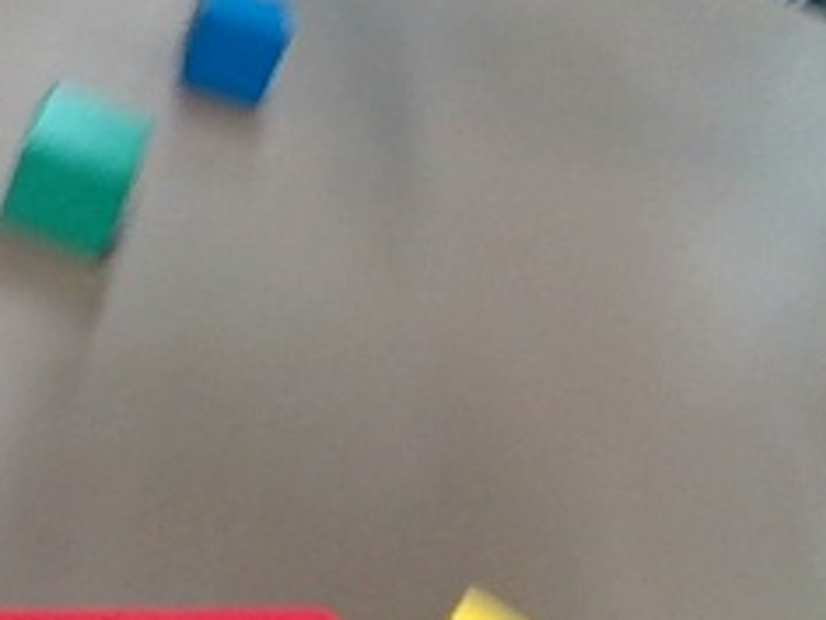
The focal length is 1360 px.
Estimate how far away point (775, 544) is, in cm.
64.5
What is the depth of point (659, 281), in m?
0.82
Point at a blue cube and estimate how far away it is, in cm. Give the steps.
Location: (239, 40)
Opposite edges: (191, 27), (283, 61)
Apparent size = sqrt((283 - 191)**2 + (61 - 27)**2) = 98 px
True size ~ 5.6 cm
Depth = focal length * true size / apparent size = 1360 * 5.6 / 98 = 77.7 cm
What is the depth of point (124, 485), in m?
0.51
